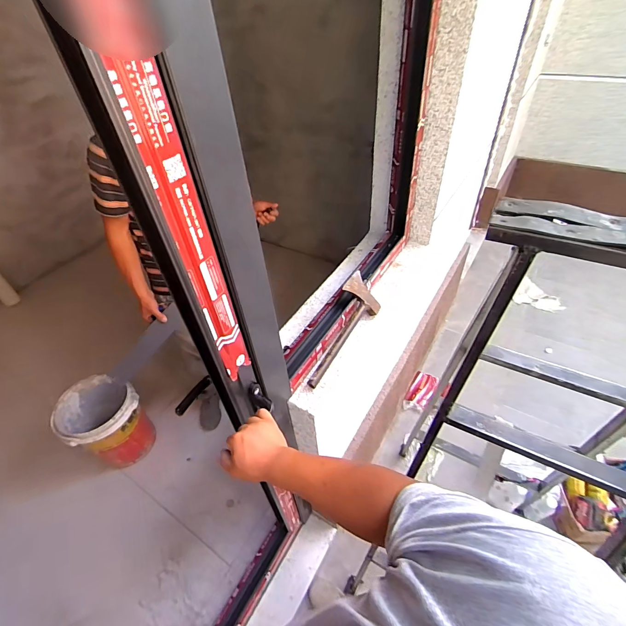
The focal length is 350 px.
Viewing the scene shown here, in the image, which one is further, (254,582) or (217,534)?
(217,534)

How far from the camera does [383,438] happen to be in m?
1.807

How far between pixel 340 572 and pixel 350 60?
2.316 meters

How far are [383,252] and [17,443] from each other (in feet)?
7.806

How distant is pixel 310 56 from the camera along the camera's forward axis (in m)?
1.907

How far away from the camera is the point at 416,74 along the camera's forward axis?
3.053 feet

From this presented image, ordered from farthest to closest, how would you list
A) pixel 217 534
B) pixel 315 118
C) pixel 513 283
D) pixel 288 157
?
pixel 288 157 > pixel 315 118 > pixel 217 534 > pixel 513 283

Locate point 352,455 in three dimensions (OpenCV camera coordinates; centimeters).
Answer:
(14.8, 52.8, 130.2)

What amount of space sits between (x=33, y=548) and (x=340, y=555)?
1389 millimetres

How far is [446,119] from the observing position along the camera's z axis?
3.344 ft

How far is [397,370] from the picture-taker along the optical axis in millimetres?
1563

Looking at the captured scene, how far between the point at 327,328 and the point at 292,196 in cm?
173.0

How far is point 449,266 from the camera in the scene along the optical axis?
6.614 ft

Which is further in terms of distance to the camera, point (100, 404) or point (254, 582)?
point (100, 404)

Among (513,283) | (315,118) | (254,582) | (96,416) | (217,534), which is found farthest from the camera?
(315,118)

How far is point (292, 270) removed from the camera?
2762 millimetres

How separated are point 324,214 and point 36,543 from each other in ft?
7.586

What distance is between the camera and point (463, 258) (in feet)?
7.058

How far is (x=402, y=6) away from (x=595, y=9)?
1.906 meters

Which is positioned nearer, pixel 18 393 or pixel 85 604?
pixel 85 604

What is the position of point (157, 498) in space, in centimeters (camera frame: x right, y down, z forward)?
(-69.9, 83.3, 157.3)

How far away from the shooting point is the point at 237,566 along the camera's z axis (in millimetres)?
1392

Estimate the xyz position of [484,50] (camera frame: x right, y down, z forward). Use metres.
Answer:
(0.749, -1.145, 1.531)
